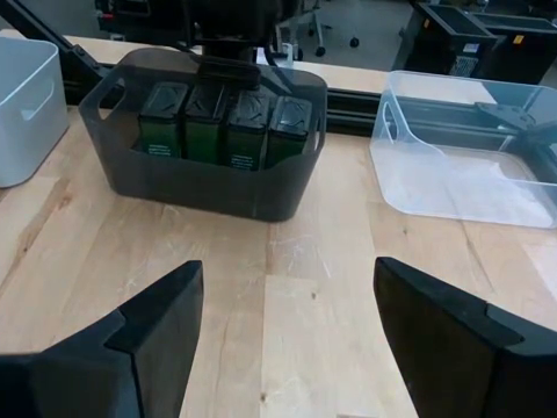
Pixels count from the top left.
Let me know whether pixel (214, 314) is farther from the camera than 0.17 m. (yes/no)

yes

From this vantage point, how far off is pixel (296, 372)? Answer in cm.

approx. 24.5 cm

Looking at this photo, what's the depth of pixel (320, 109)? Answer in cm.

approx. 32.1 cm

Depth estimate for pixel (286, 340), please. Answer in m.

approx. 0.259 m

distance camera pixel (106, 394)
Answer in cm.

approx. 4.7 cm

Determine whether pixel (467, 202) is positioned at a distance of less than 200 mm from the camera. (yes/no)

no

